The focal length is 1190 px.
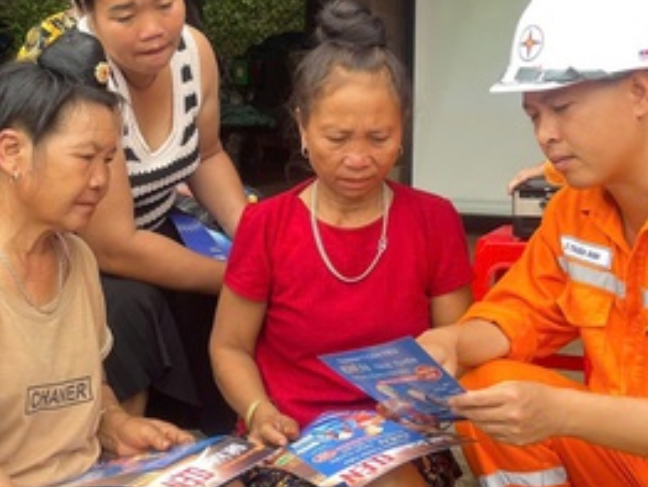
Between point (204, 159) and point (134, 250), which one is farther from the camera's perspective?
point (204, 159)

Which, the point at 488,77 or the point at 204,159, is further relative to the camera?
the point at 488,77

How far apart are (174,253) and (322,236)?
0.40m

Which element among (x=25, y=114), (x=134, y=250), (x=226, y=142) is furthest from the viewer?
(x=226, y=142)

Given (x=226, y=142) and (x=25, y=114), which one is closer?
(x=25, y=114)

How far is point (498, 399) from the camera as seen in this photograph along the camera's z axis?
1933mm

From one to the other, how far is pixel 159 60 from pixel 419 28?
5.20m

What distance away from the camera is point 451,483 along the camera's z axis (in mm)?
2419

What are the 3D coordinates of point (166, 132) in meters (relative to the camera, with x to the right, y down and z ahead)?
(-0.37, -0.26, 2.81)

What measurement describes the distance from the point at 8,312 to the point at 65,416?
0.78 feet

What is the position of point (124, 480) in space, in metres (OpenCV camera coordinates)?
(-0.34, 0.40, 2.02)

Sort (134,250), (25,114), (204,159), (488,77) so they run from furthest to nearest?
(488,77), (204,159), (134,250), (25,114)

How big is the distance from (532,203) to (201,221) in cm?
463

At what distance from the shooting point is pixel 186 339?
9.06ft

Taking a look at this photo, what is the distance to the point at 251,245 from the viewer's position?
237 centimetres

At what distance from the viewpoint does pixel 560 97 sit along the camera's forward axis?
77.5 inches

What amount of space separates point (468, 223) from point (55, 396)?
18.9 ft

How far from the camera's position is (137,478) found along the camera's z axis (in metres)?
2.03

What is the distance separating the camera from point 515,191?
334cm

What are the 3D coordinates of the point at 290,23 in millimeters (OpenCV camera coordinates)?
(-520, -3404, 18233)

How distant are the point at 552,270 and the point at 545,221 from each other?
100mm

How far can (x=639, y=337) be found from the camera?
2.17m

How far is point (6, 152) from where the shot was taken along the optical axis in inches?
79.7
